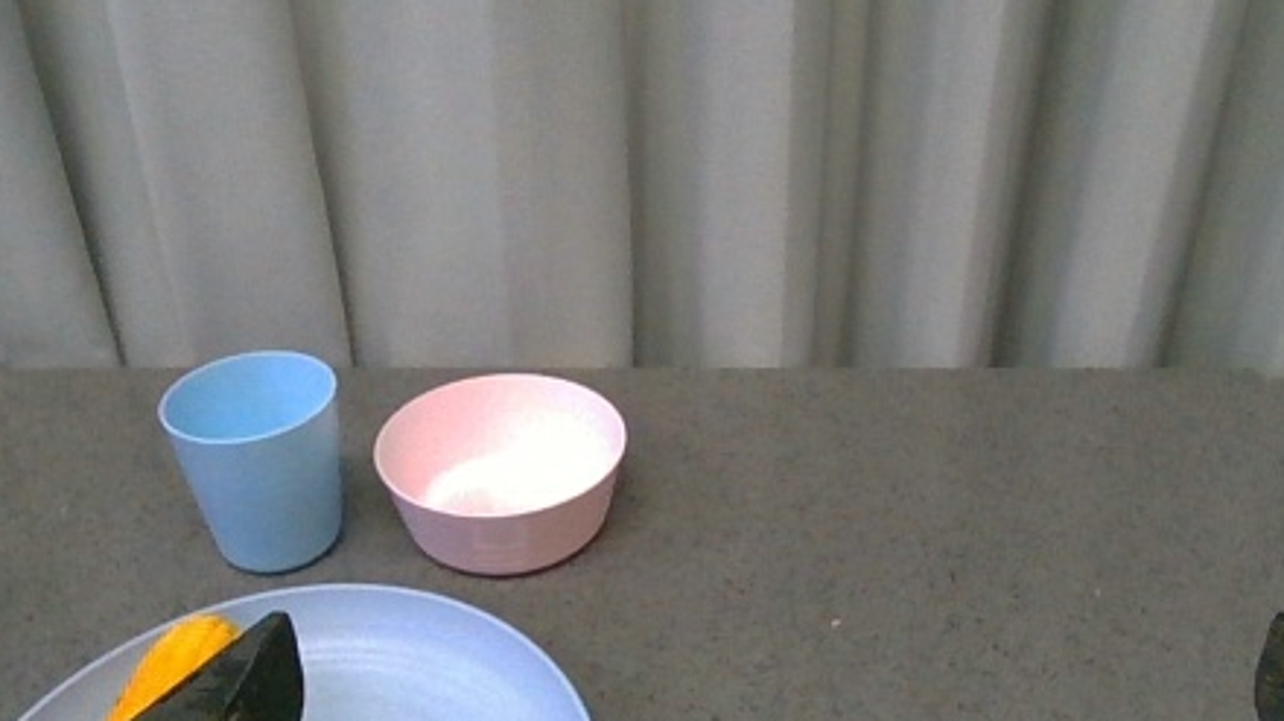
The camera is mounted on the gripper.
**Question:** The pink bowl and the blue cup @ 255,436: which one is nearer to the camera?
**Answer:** The blue cup is nearer.

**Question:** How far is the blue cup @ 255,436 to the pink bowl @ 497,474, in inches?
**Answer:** 5.6 inches

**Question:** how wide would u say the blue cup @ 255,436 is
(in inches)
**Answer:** It's about 2.7 inches across.

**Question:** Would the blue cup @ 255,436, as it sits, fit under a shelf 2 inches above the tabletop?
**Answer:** No

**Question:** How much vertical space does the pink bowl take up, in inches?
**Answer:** It stands 1.8 inches high.

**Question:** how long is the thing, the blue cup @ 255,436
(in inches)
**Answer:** Probably 4.1 inches.

